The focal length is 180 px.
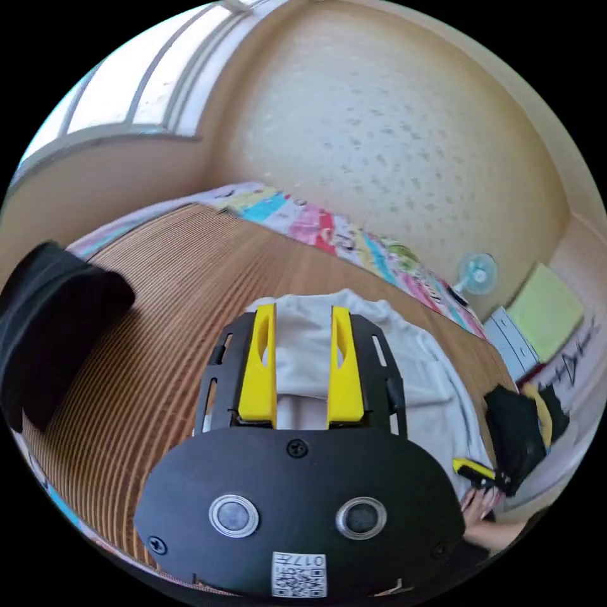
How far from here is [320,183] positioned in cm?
116.1

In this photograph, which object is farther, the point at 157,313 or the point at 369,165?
the point at 369,165

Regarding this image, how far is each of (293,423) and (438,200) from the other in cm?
172.4

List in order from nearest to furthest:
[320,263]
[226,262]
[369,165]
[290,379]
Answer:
1. [290,379]
2. [226,262]
3. [320,263]
4. [369,165]

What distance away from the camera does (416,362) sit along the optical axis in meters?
0.417

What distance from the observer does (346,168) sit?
1.058 m

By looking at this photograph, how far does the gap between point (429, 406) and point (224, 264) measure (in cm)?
65.7

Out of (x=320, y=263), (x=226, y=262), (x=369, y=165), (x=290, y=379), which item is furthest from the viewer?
(x=369, y=165)

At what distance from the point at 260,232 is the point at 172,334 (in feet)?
1.725

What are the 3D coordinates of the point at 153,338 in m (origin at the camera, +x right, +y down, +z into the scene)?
(-0.271, 0.052, 0.249)

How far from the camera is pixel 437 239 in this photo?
1243mm

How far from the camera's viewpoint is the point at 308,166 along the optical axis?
1.089 m

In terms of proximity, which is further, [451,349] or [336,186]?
[336,186]

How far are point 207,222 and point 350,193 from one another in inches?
42.87

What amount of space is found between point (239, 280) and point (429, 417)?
58.9cm

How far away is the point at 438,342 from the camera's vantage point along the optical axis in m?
0.617

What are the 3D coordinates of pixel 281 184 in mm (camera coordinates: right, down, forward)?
(-192, -987, 1205)

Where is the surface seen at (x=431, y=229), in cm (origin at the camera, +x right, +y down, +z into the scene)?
(107.5, -67.9, 120.4)

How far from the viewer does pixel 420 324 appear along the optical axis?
25.55 inches

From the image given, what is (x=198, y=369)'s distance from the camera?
0.254m

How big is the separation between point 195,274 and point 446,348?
93.6 cm

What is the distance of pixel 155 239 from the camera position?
413mm
